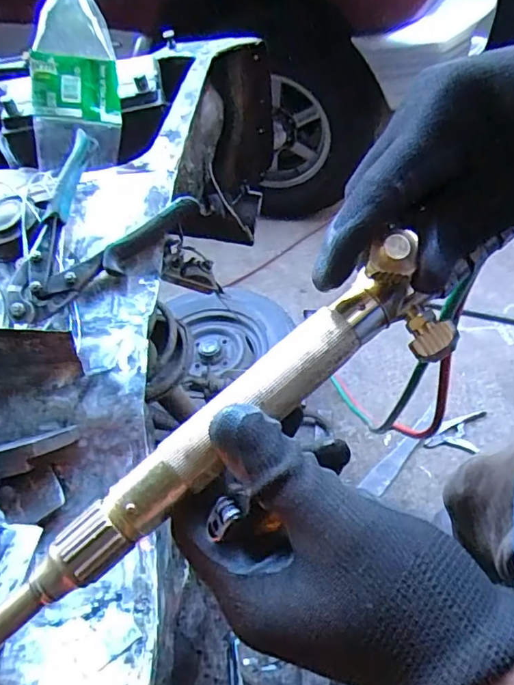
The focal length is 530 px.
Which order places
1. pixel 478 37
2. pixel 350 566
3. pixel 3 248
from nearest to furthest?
pixel 350 566
pixel 3 248
pixel 478 37

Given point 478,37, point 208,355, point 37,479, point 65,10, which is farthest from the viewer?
point 478,37

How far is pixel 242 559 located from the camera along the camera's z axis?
0.218 meters

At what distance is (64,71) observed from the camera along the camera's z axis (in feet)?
2.219

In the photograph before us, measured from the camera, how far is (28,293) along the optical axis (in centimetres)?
49.1

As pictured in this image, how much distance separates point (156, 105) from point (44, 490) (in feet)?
1.873

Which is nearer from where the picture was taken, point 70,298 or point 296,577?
point 296,577

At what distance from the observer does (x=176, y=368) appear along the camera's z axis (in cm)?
75.8

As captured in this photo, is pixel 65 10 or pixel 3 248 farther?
pixel 65 10

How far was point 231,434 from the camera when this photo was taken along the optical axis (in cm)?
21.4

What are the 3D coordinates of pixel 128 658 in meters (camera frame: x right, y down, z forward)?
(-0.090, 0.220, 0.378)

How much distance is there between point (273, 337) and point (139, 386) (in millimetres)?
1196

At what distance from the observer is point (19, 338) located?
44.2cm

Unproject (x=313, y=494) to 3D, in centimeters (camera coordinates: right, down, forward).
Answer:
(2.2, 5.9, 20.5)

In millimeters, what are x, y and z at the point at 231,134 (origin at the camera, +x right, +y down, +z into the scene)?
(-46, -376, 952)

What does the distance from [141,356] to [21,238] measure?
179 mm

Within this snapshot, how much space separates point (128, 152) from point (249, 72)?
0.256 meters

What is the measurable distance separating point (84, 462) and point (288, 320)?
4.243ft

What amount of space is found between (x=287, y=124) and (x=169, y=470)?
195.1 cm

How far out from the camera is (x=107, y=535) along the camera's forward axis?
22.0 centimetres

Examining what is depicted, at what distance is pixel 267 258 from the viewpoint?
6.719ft

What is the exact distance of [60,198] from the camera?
0.493 meters

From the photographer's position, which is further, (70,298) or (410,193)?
(70,298)
